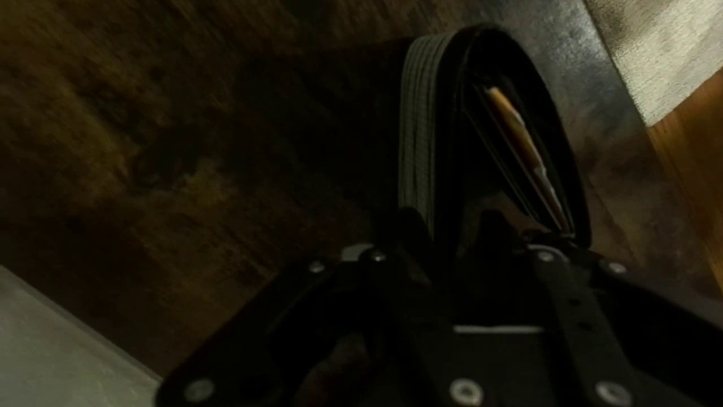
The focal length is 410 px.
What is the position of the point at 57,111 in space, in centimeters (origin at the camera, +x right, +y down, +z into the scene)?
(-15.8, -4.8, 21.3)

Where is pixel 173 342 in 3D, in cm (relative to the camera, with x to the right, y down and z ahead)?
(-11.9, 8.6, 25.8)

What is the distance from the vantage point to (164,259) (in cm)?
24.4

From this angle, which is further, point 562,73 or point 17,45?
point 562,73

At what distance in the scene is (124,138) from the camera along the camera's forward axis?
22.2cm

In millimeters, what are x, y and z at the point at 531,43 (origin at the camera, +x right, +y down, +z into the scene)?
(104, -100, 258)

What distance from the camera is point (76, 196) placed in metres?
0.23

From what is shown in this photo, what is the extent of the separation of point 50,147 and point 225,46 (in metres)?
0.11

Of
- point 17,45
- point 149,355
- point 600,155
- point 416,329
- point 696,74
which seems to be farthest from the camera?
point 696,74

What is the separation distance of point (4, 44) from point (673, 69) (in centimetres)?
136.2

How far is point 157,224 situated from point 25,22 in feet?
0.38

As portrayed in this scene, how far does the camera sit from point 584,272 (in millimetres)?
129

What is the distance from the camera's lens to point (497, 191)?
0.27 m

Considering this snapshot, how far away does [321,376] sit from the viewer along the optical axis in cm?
29.3

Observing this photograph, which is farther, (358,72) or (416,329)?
(358,72)

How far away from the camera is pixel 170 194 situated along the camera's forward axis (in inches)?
9.24

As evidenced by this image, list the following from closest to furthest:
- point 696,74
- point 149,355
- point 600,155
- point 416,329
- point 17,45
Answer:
1. point 416,329
2. point 17,45
3. point 149,355
4. point 600,155
5. point 696,74

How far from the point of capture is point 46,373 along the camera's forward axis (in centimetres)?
23.4

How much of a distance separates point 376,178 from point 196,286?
0.13 m

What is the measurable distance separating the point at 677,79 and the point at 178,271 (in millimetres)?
1335

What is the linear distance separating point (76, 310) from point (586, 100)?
34.5 centimetres

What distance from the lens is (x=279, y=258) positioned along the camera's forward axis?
0.844 ft
